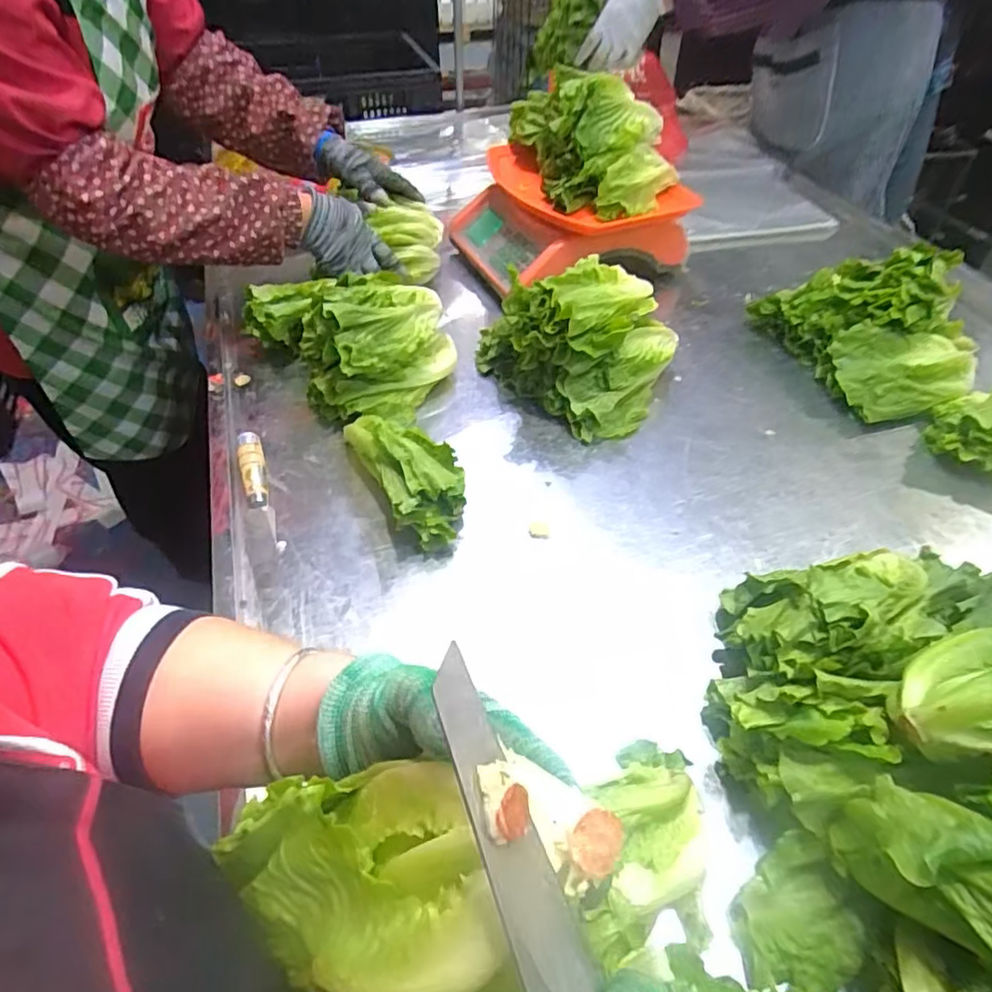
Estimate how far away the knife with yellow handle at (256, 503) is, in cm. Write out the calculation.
Edge pixels: (248, 431), (267, 557)
Physical size ≈ 12.7 cm
Size in pixels = √((267 - 248)² + (557 - 431)²) = 127 px
Focal length ≈ 620 px
Depth = focal length × physical size / size in pixels = 620 × 12.7 / 127 = 62.0 cm
